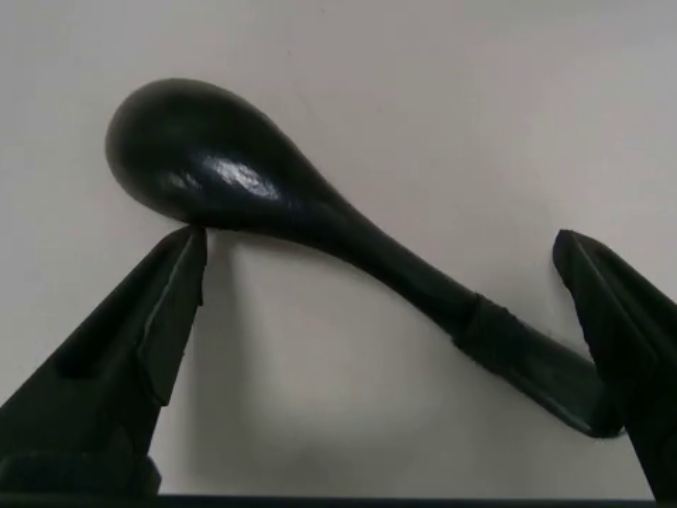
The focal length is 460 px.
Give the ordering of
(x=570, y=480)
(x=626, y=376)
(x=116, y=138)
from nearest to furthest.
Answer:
(x=626, y=376), (x=116, y=138), (x=570, y=480)

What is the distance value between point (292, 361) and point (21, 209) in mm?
106

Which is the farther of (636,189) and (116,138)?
(636,189)

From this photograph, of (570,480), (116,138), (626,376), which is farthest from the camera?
(570,480)

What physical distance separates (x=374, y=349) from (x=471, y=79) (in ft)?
0.393

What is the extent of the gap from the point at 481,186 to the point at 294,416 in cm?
11.3

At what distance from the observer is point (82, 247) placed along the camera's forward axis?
0.523 feet

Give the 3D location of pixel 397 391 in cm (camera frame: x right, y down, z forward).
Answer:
(2.1, 4.9, 16.4)

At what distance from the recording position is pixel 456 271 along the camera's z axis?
0.176 metres

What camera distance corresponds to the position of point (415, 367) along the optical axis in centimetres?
16.7

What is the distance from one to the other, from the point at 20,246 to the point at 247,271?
7.6cm

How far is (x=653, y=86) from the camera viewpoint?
0.195 m

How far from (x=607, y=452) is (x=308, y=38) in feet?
0.649

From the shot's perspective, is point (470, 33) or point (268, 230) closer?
point (268, 230)

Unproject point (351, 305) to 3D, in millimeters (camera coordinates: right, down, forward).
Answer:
(5, 19, 168)

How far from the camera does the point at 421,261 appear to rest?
0.479 ft

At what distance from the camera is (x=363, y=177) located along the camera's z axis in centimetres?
17.8

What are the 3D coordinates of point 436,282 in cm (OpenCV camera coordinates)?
(3.1, 0.9, 14.6)

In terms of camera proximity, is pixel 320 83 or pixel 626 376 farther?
pixel 320 83

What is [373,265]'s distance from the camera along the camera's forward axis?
5.49 inches

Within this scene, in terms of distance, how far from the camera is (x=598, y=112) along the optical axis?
19.8 cm

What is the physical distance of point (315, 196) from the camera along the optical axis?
0.134 meters

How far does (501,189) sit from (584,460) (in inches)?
4.22
